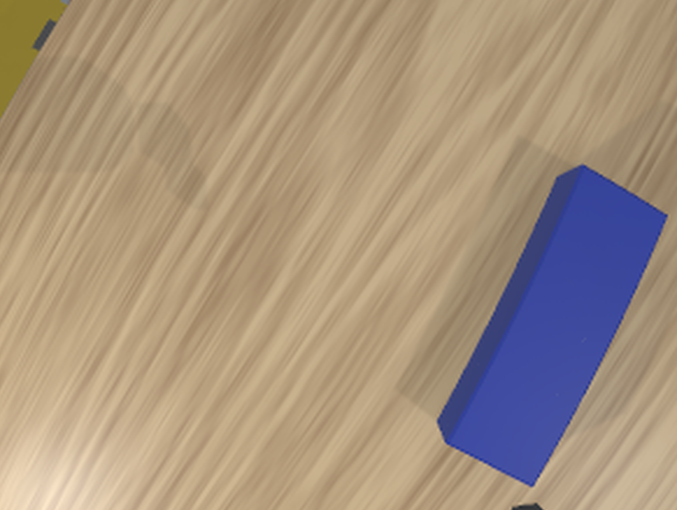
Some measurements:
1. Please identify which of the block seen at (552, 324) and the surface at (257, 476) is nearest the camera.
the block seen at (552, 324)
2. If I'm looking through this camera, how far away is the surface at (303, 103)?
340 millimeters
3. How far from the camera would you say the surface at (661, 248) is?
329 millimeters
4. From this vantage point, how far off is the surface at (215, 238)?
341 millimeters
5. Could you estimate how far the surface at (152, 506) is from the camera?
340 millimeters
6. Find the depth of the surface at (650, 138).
331 millimeters
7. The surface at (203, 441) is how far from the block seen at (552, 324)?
189 millimeters
